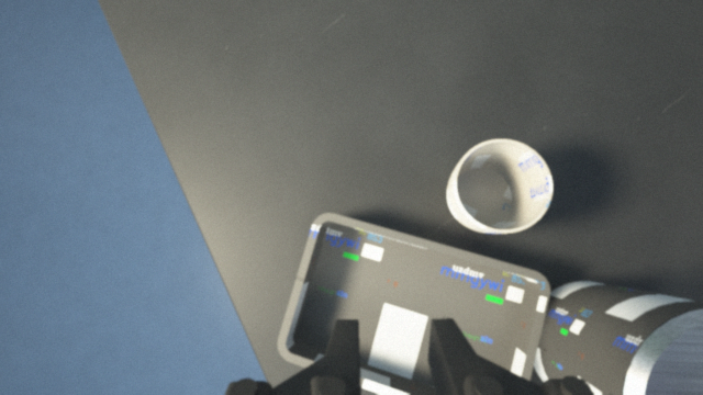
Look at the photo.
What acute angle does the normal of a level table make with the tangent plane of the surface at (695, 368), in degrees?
90

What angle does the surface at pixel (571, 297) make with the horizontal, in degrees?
90

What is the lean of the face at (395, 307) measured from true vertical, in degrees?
90

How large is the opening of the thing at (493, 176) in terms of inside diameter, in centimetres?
4.8

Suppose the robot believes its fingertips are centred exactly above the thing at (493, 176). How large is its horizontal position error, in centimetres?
8.0

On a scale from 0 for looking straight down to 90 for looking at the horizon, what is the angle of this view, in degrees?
10

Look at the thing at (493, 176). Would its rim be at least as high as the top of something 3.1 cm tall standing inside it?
Yes

